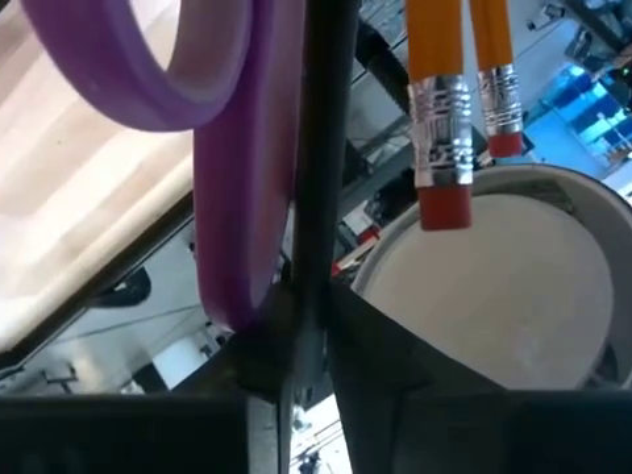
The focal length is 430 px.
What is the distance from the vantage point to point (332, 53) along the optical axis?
0.261 feet

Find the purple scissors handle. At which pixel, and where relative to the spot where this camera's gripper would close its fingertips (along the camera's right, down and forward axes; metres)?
[213, 145], offset (-0.016, -0.032, -0.045)

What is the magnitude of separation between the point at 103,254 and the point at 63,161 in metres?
0.154

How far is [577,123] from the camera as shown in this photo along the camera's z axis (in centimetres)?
357.3

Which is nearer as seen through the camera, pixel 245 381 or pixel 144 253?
pixel 245 381

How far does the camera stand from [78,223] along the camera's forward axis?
30.3cm

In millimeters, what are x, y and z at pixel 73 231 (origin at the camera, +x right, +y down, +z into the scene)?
(-184, -5, 309)

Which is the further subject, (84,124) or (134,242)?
(134,242)

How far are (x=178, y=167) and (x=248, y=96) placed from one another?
28.8 centimetres

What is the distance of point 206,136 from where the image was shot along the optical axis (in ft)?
0.210

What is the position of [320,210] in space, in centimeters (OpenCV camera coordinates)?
(0.1, -0.6, 9.0)

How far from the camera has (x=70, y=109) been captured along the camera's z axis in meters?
0.212

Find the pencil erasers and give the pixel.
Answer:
[461,145]

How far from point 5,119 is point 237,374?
0.661ft

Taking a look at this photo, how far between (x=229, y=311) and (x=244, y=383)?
0.017 m

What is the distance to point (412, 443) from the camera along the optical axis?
0.062 metres

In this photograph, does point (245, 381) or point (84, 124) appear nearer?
point (245, 381)

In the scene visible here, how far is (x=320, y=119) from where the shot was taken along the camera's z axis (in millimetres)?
84

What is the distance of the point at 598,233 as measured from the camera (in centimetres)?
17.4
